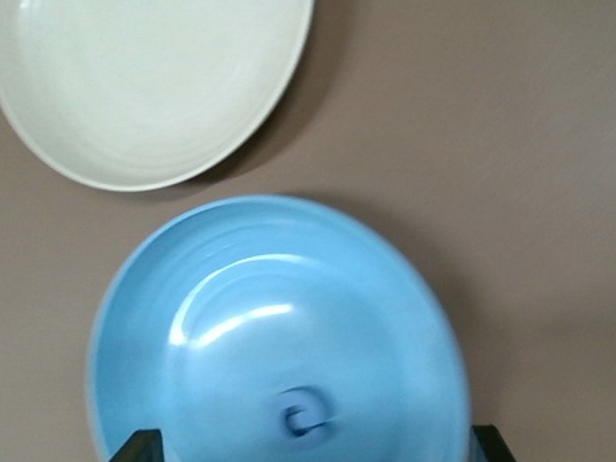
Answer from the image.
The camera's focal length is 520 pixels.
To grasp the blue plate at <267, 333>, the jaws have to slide left.
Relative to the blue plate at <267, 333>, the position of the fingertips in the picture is lower.
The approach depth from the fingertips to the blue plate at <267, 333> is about 4.4in.
